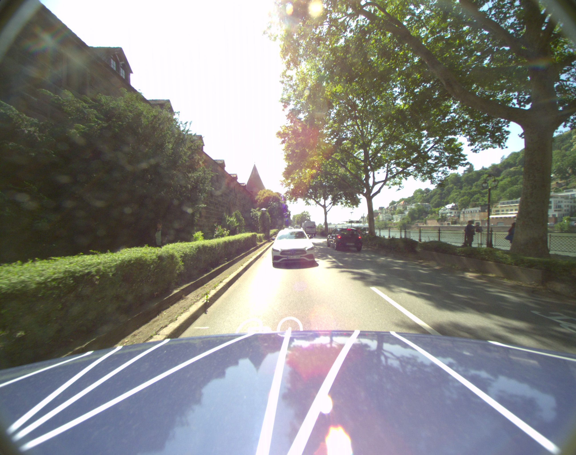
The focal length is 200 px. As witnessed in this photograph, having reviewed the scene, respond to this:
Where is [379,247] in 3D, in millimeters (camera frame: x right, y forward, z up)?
(6128, 13740, -1219)

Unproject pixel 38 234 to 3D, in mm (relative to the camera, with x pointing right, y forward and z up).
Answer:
(-5835, 4709, -117)

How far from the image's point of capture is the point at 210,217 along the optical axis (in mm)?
21793

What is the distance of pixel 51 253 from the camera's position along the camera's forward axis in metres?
5.11

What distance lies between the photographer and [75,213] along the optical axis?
6.60 m

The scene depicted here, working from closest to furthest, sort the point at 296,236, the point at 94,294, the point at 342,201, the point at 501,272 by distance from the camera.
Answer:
the point at 94,294
the point at 501,272
the point at 296,236
the point at 342,201

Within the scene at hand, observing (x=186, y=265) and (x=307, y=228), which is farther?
(x=307, y=228)

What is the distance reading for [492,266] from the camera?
6.13 metres

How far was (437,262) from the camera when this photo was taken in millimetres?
8327

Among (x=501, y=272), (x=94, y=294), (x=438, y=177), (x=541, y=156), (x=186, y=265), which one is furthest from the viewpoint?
(x=438, y=177)

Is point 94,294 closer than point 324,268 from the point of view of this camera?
Yes

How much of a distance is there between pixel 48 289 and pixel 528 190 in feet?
39.0

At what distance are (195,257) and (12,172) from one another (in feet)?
21.3

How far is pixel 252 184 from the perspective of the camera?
60.2 meters

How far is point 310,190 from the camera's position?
1454 inches

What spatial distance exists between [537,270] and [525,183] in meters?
3.95

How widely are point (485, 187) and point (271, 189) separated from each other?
4628 centimetres

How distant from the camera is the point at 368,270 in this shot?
7578 mm

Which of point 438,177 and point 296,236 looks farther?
point 438,177

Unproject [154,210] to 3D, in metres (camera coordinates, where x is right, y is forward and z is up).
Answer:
(-5.97, 9.00, 0.87)

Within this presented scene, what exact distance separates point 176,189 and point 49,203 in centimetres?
369

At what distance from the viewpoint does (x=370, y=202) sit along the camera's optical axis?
67.0 ft

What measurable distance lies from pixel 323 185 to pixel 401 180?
47.4ft
